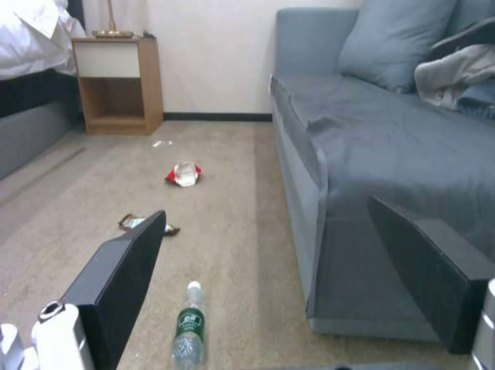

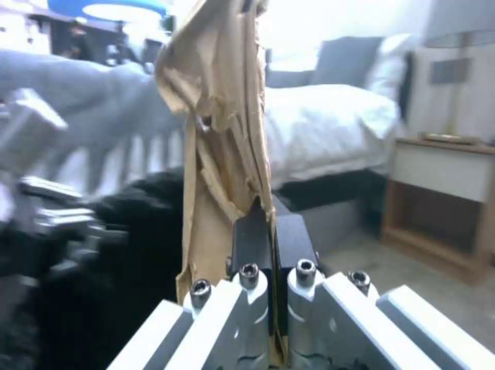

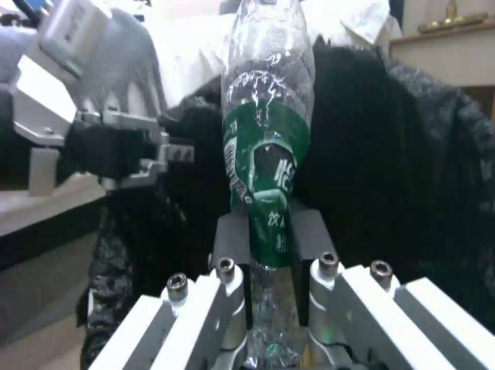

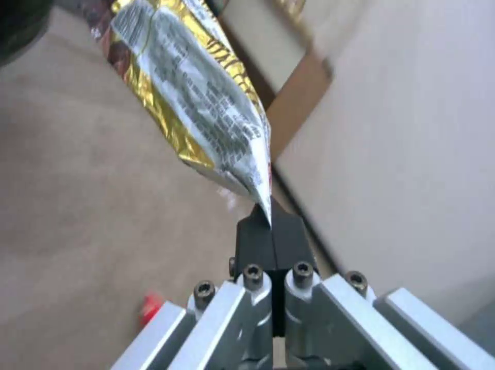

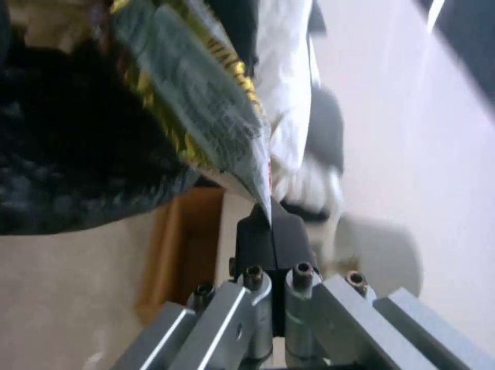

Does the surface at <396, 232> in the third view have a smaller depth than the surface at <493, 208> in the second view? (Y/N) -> Y
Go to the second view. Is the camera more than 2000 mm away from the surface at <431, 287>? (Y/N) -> N
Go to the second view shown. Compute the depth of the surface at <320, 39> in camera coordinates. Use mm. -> 2049 mm
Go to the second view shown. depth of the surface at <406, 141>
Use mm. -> 1228 mm
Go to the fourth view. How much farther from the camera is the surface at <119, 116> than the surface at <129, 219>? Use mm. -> 159 mm
